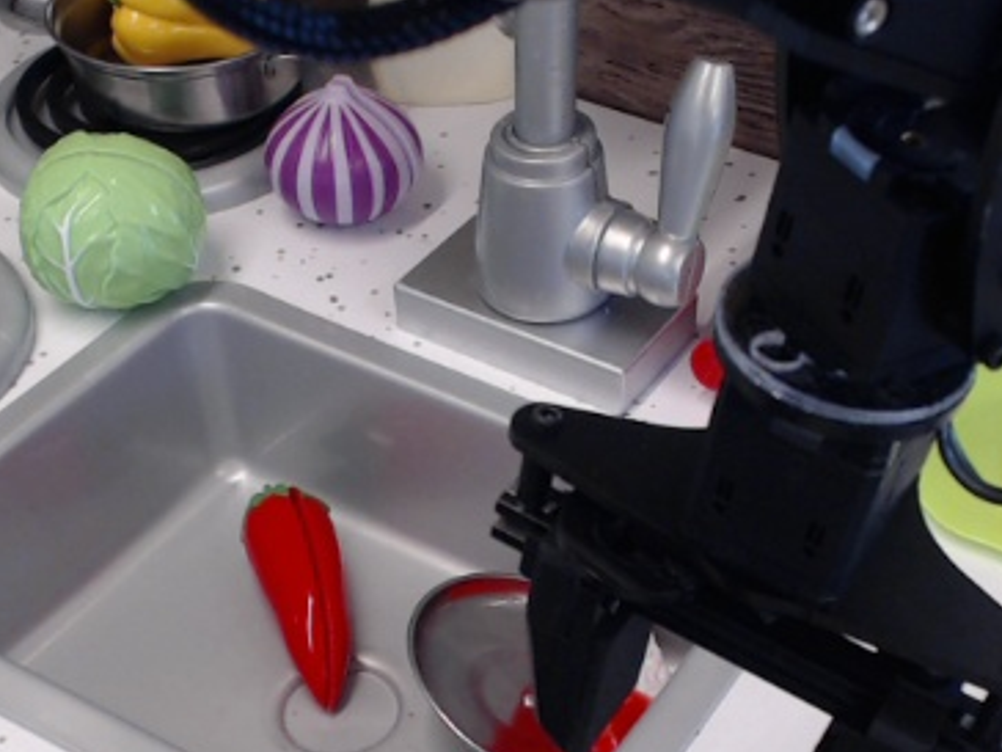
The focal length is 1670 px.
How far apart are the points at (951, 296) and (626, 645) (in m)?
0.120
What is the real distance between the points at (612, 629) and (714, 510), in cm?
5.2
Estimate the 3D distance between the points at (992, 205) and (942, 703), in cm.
9.8
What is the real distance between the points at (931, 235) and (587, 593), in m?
0.098
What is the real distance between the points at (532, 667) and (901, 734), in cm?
7.3
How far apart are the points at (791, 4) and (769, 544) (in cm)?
10.3
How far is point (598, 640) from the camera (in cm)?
30.8
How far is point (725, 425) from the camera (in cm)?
26.0
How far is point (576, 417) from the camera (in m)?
0.296
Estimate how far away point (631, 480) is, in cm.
28.7
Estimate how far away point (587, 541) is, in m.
0.295
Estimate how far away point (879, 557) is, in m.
0.284
